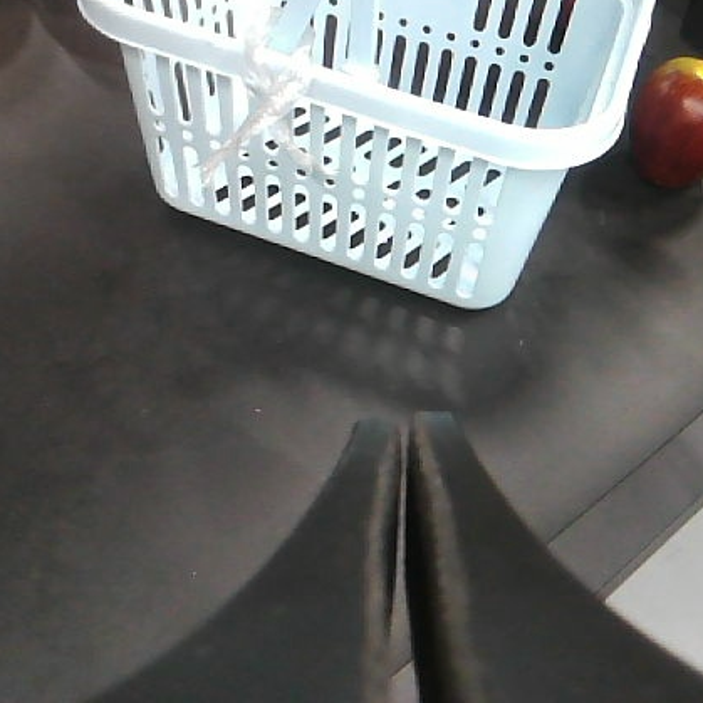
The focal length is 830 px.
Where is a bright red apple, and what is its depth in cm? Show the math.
Position in the image: (695, 108)
Opposite edges: (692, 57), (692, 182)
Span in pixels = 182 - 57 = 125 px
Physical span ≈ 7.9 cm
Distance = focal length · physical span / span in pixels = 830 · 7.9 / 125 = 52.5 cm
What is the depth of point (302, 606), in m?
0.071
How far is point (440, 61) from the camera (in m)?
0.531
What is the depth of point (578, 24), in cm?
48.2
